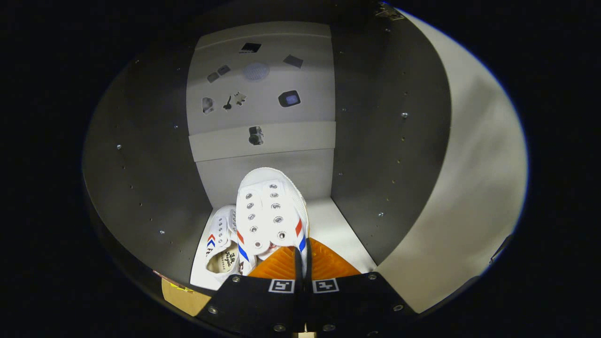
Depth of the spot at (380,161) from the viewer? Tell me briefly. From the viewpoint of this photo, the spot at (380,161) is 19 cm away.
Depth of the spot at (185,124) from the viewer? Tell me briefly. From the viewpoint of this photo, the spot at (185,124) is 24 cm away.
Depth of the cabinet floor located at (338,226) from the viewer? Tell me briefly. From the viewpoint of this photo, the cabinet floor located at (338,226) is 30 cm away.
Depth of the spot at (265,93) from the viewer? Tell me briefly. From the viewpoint of this photo, the spot at (265,93) is 27 cm away.
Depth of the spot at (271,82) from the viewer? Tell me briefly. From the viewpoint of this photo, the spot at (271,82) is 26 cm away.
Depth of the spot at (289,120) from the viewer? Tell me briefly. From the viewpoint of this photo, the spot at (289,120) is 30 cm away.
